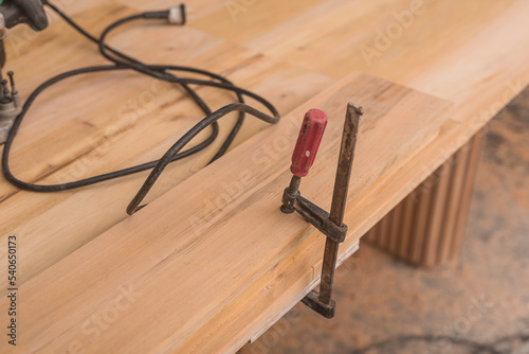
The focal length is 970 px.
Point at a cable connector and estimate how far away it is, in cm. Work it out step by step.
Location: (169, 15)
Edges: (143, 14), (185, 16)
Size in the image = sqrt((185 - 143)**2 + (16 - 14)**2) = 42 px
Real size ~ 7.7 cm
Distance from the camera = focal length * real size / size in the image = 970 * 7.7 / 42 = 177.8 cm
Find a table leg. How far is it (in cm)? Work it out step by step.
Location: (433, 212)
Edges: (398, 257), (484, 133)
Size in the image = sqrt((484 - 398)**2 + (257 - 133)**2) = 151 px
Real size ~ 36.2 cm
Distance from the camera = focal length * real size / size in the image = 970 * 36.2 / 151 = 232.5 cm
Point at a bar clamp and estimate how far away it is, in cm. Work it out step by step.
Location: (338, 196)
Edges: (323, 113), (323, 315)
Size in the image = 315 - 113 = 202 px
Real size ~ 25.7 cm
Distance from the camera = focal length * real size / size in the image = 970 * 25.7 / 202 = 123.4 cm
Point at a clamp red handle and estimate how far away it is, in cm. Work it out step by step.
Location: (308, 142)
Edges: (297, 176), (318, 109)
Size in the image = sqrt((318 - 297)**2 + (176 - 109)**2) = 70 px
Real size ~ 8.7 cm
Distance from the camera = focal length * real size / size in the image = 970 * 8.7 / 70 = 120.6 cm
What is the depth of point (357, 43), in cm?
173.1
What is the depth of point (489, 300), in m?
2.34
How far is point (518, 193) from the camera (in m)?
2.66
